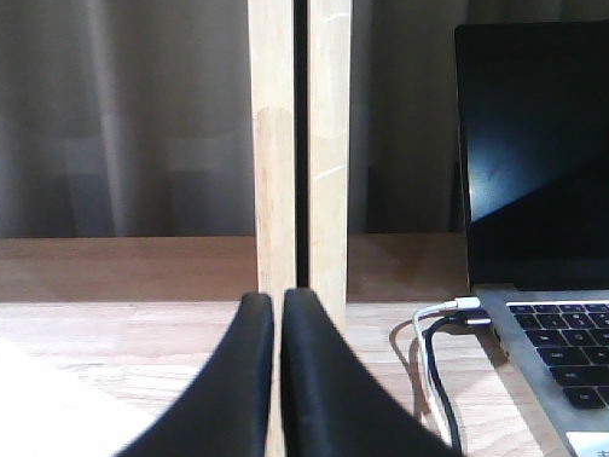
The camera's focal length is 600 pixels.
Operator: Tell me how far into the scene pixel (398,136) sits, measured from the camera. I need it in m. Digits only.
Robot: 0.633
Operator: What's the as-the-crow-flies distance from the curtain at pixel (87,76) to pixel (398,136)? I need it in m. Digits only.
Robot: 0.334
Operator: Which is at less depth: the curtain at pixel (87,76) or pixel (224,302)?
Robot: pixel (224,302)
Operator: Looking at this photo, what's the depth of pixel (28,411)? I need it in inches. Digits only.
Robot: 15.1
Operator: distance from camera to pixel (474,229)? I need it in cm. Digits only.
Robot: 49.1
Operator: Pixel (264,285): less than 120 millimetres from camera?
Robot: no
